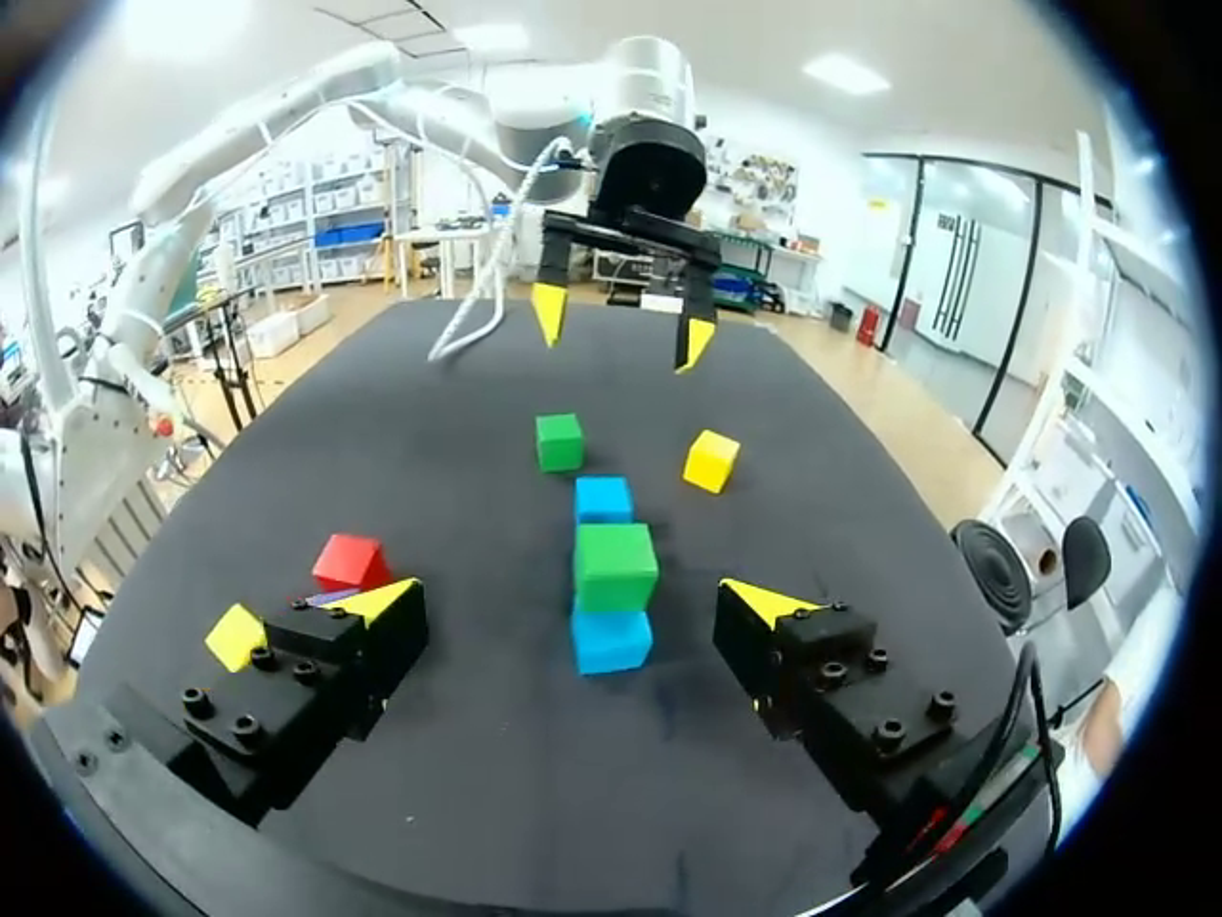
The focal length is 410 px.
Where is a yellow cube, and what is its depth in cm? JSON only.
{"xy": [711, 457], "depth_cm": 28.0}
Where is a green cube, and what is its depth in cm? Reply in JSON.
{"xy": [613, 558], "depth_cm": 16.0}
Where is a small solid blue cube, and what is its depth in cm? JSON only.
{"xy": [600, 497], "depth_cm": 23.3}
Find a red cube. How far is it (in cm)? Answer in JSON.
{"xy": [350, 562], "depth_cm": 17.3}
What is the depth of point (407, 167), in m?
3.273
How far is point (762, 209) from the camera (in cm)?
371.3
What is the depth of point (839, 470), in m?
0.324
